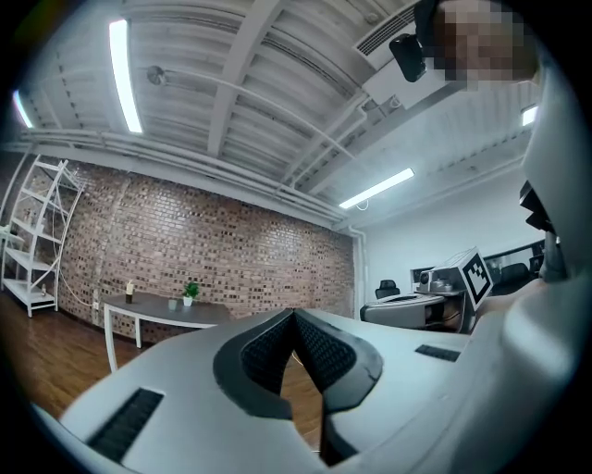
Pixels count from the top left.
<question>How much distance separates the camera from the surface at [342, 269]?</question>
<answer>313.6 cm</answer>
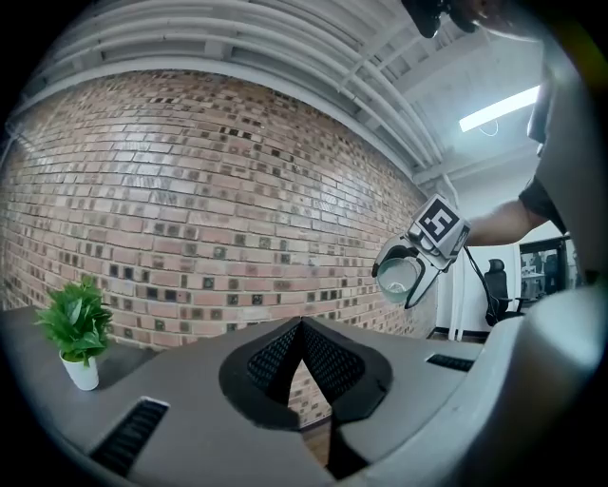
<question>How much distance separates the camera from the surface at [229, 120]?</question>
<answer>57.0 cm</answer>
